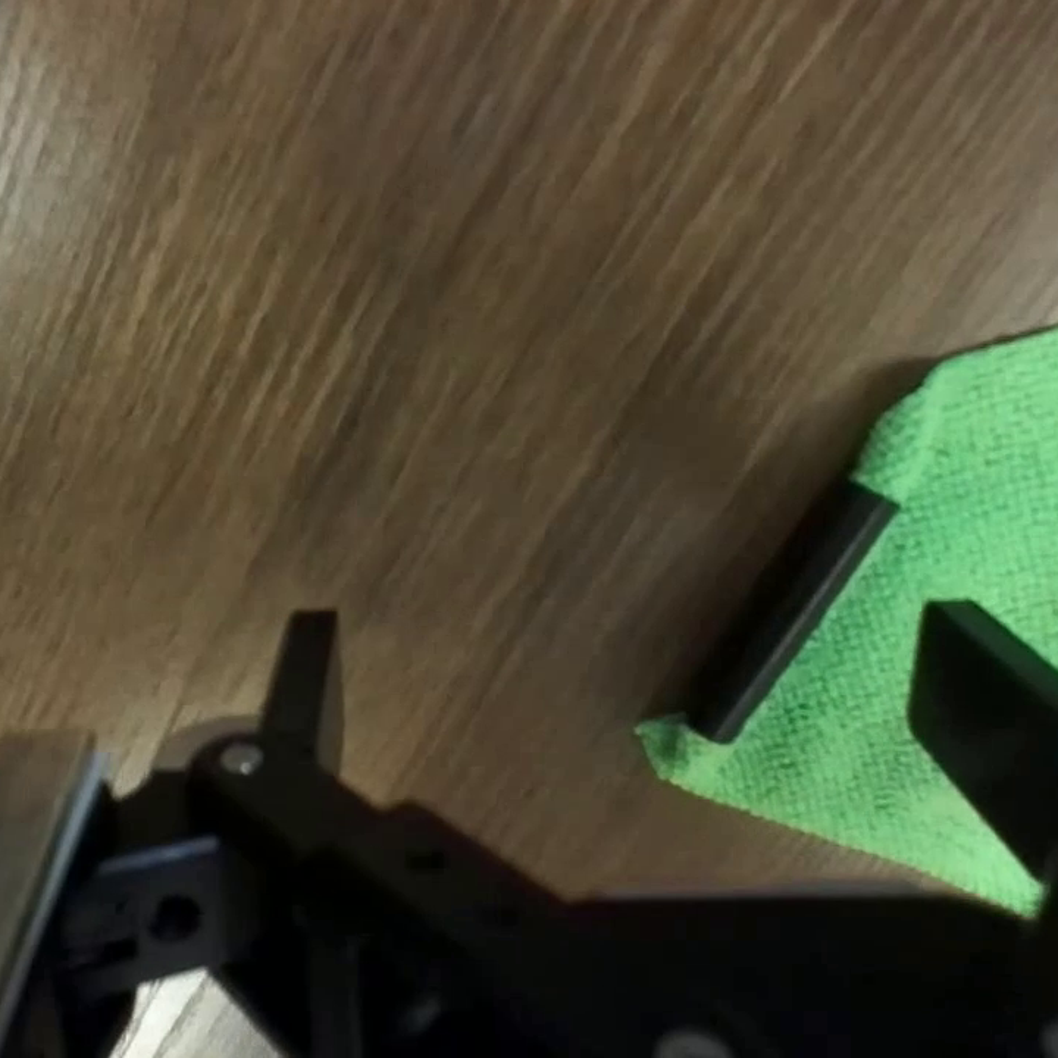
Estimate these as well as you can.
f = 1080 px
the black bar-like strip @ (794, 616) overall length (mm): 50
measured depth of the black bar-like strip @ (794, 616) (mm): 178
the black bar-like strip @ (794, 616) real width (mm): 13
